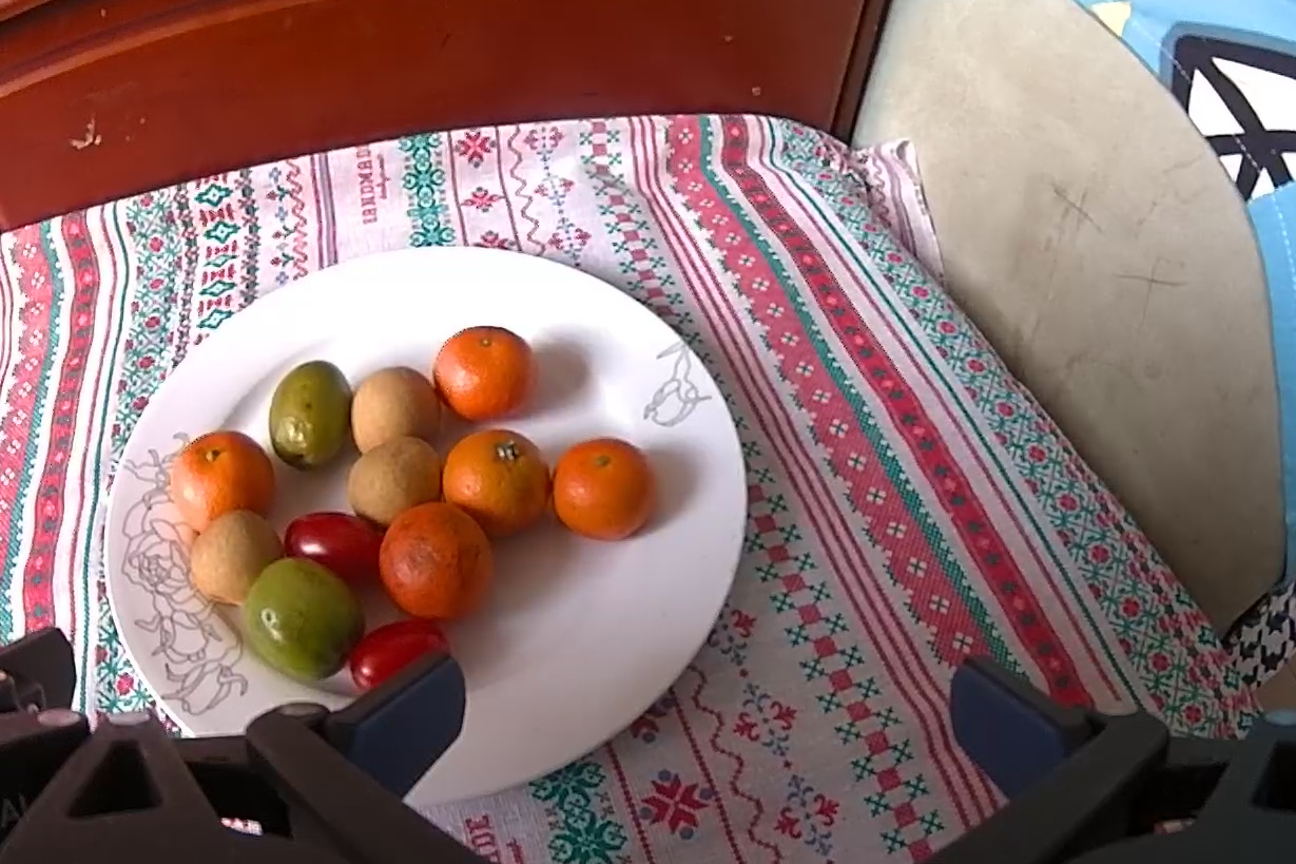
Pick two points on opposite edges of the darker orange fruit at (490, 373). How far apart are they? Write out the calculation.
Physical span ≈ 3.2 cm
Edge pixels: (432, 373), (533, 373)
Span in the image = 533 - 432 = 101 px
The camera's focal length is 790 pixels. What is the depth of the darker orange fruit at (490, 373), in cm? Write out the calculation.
Distance = focal length × physical span / span in the image = 790 × 3.2 / 101 = 25.0 cm
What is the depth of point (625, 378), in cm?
26.6
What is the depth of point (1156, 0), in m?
0.221
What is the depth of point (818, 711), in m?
0.215
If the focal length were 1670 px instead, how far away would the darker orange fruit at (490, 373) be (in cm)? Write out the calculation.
Distance = focal length × physical span / span in the image = 1670 × 3.2 / 101 = 52.9 cm
